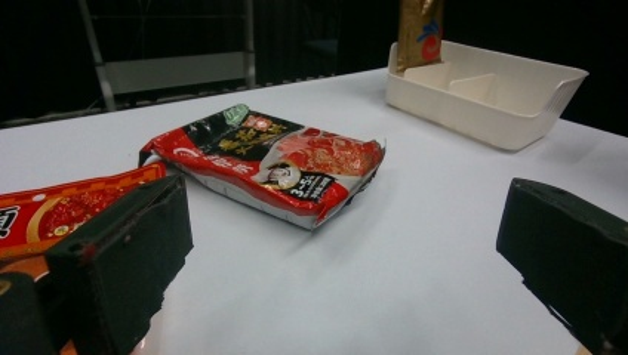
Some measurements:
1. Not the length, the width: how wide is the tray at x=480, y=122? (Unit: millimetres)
234
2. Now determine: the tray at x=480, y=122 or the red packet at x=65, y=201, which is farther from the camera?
tray
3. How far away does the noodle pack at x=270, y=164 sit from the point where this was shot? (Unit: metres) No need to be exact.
0.27
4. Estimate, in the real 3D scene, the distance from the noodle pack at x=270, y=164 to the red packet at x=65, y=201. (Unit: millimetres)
157
